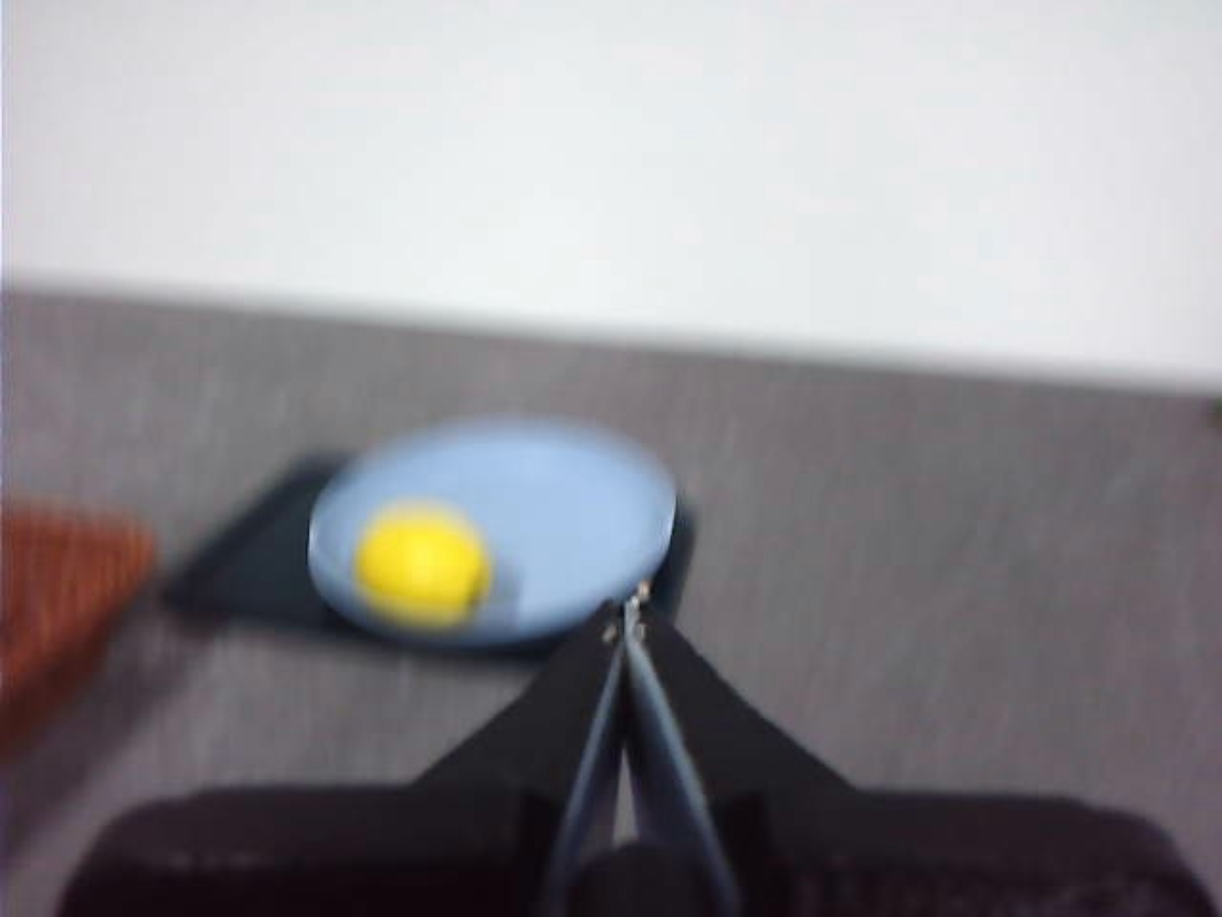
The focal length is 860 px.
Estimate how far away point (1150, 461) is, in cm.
60.5
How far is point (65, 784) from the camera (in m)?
0.353
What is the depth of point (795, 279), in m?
0.763
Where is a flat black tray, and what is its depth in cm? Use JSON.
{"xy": [239, 562], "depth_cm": 48.0}
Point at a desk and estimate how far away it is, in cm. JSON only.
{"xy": [955, 575], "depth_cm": 48.9}
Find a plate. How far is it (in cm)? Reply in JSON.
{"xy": [556, 501], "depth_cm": 52.3}
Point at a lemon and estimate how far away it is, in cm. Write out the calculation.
Pixel: (422, 562)
Edge pixels: (354, 568), (489, 568)
Span in pixels = 489 − 354 = 135 px
Physical span ≈ 6.5 cm
Distance from the camera = focal length × physical span ÷ span in pixels = 860 × 6.5 ÷ 135 = 41.4 cm
